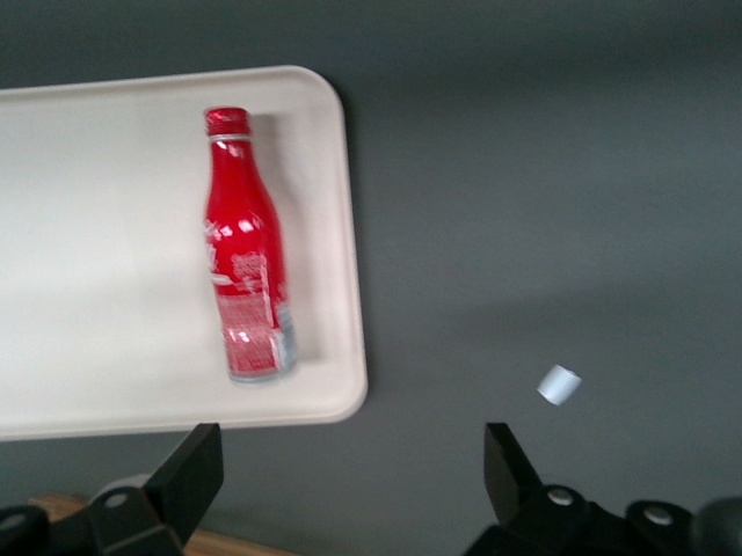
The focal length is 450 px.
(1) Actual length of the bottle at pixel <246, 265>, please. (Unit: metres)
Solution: 0.183
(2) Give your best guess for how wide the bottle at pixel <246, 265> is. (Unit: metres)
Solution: 0.047
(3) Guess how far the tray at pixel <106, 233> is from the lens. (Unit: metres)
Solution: 0.337
